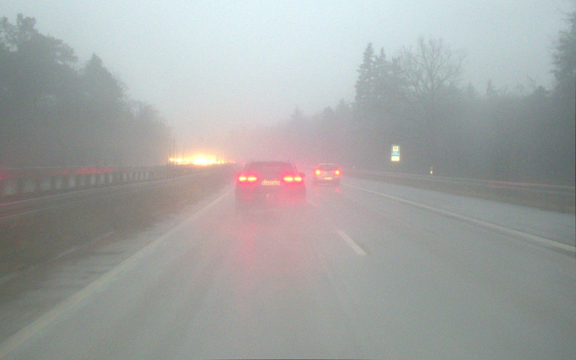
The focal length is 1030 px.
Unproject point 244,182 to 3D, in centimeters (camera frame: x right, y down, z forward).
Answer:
(-103, 15, 2558)

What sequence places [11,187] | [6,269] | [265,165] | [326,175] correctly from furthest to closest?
1. [326,175]
2. [265,165]
3. [11,187]
4. [6,269]

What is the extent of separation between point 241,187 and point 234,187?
0.18 meters

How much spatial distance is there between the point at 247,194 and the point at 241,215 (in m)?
0.56

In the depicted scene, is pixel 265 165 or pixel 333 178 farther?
pixel 333 178

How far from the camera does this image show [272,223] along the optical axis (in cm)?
2567

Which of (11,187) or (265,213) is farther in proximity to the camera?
(265,213)

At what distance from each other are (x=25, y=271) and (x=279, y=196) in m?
13.0

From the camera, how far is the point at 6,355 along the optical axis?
8.08 metres

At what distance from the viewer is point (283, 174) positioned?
25717 mm

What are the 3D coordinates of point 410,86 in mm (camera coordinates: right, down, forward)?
(9598, -6860, 79257)

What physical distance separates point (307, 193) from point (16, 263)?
13264 millimetres

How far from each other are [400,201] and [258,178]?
54.9m

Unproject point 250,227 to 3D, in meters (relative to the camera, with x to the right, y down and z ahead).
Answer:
(-0.88, 1.28, 25.70)

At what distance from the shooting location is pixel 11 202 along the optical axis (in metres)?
16.7

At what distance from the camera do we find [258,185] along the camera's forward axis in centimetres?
2560

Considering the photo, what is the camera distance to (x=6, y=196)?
16684 mm

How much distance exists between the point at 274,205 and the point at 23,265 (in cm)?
1320

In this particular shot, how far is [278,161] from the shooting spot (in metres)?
25.7

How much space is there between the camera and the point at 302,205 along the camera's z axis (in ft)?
84.3

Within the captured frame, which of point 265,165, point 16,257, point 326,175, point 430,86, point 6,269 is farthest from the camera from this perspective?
point 430,86

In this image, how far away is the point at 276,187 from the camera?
25.7 meters

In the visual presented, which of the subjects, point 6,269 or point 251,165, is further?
point 251,165
